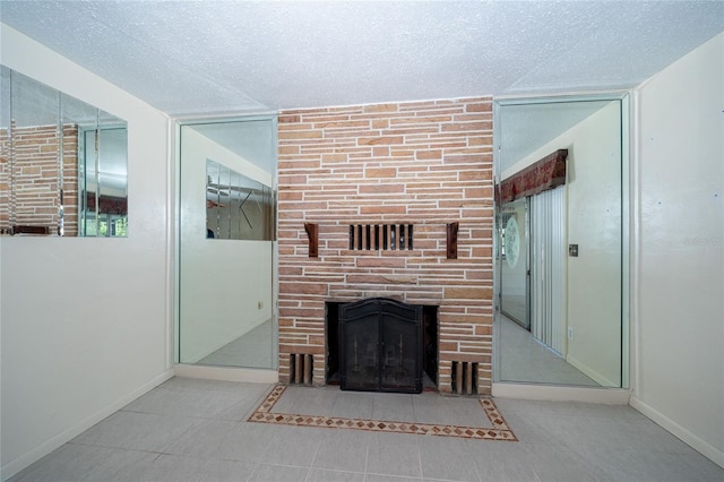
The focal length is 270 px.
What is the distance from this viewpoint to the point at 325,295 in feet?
8.24

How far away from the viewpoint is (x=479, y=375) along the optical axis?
2.33 meters

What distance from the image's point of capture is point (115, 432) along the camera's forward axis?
1.88 metres

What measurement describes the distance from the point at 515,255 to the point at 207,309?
3246 mm

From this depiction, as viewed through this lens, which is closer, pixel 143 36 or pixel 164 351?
pixel 143 36

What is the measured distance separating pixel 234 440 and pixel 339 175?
7.11 ft

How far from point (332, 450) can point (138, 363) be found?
1851 mm

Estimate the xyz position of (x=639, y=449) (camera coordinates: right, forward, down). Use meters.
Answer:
(1.80, 1.73, 1.35)

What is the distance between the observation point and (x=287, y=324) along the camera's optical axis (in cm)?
254

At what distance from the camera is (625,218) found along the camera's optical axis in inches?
88.5

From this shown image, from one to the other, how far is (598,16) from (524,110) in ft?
3.10

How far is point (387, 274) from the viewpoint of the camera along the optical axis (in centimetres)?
244

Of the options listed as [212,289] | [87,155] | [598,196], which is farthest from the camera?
[212,289]

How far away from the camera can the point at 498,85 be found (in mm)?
2164

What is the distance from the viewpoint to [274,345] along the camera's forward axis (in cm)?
261

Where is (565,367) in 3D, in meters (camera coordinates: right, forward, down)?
(1.93, 2.54, 1.20)

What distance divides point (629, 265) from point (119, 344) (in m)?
4.19

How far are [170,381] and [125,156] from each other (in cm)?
206

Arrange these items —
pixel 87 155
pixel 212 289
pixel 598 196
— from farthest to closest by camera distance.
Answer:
pixel 212 289 → pixel 598 196 → pixel 87 155

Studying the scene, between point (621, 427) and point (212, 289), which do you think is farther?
point (212, 289)

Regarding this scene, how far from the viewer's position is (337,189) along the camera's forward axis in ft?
8.20

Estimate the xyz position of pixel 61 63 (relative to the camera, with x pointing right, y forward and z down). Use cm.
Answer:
(-200, 178, -118)

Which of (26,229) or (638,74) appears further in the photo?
(638,74)
